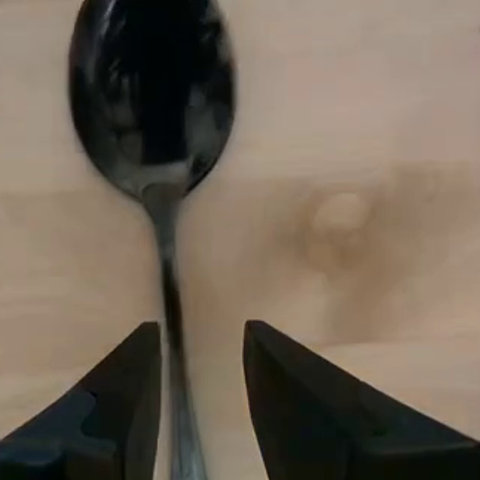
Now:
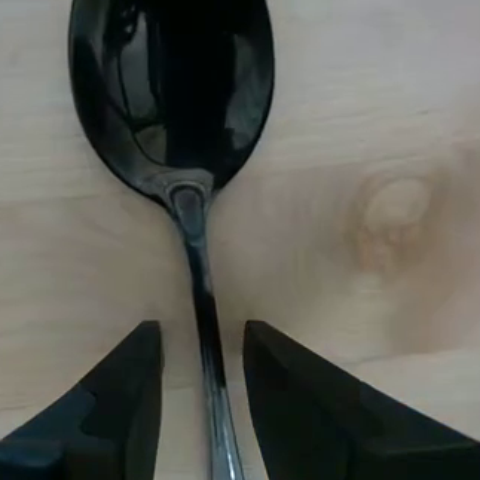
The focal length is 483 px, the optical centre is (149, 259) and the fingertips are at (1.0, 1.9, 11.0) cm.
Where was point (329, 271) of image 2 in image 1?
[280, 267]
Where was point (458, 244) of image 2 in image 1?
[391, 253]
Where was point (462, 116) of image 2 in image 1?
[392, 150]
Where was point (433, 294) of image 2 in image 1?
[370, 293]
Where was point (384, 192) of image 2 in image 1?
[329, 202]
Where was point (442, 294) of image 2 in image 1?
[378, 294]
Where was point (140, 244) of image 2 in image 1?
[118, 235]
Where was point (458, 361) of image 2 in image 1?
[393, 351]
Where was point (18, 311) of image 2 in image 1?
[16, 291]
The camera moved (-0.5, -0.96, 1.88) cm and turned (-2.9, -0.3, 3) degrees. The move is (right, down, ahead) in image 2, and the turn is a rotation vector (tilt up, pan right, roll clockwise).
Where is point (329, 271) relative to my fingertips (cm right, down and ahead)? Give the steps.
Match in image 1: (280, 267)
Lens distortion: small
With the camera's turn undone = (280, 267) rotated by (2.9, 0.3, -3) degrees = (282, 236)
Parallax in x = 282 - 329 = -47 px
Pixels from centre = 282 - 149 = 133 px
Depth = (focal length * move right - pixels from centre * move ahead) / parallax = (483 * (-0.5) - 133 * 1.88) / (-47) = (-241.5 - 250.04) / (-47) = -491.54 / (-47) = 10.5 cm
Right of the camera = (x - centre x) * depth / focal length = (329 - 149) * 10.5 / 483 = 3.9 cm
Down from the camera = (y - centre y) * depth / focal length = (271 - 259) * 10.5 / 483 = 0.3 cm
From the fingertips = (right, down, depth) - fingertips = (3.9, 0.3, 10.5) - (1.0, 1.9, 11.0) = (2.9, -1.6, -0.5) cm
Is that point where the fingertips would close? maybe
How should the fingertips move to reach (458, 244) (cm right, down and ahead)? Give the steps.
Match in image 1: (391, 253)
Lens distortion: small
With the camera's turn undone = (391, 253) rotated by (2.9, 0.3, -3) degrees = (394, 216)
Parallax in x = 394 - 458 = -64 px
Pixels from centre = 394 - 149 = 245 px
Depth = (focal length * move right - pixels from centre * move ahead) / parallax = (483 * (-0.5) - 245 * 1.88) / (-64) = (-241.5 - 460.6) / (-64) = -702.1 / (-64) = 11.0 cm
Right of the camera = (x - centre x) * depth / focal length = (458 - 149) * 11.0 / 483 = 7.0 cm
Down from the camera = (y - centre y) * depth / focal length = (244 - 259) * 11.0 / 483 = -0.3 cm
From the fingertips = (right, down, depth) - fingertips = (7.0, -0.3, 11.0) - (1.0, 1.9, 11.0) = (6.0, -2.2, 0.0) cm
Is that point where the fingertips would close? no
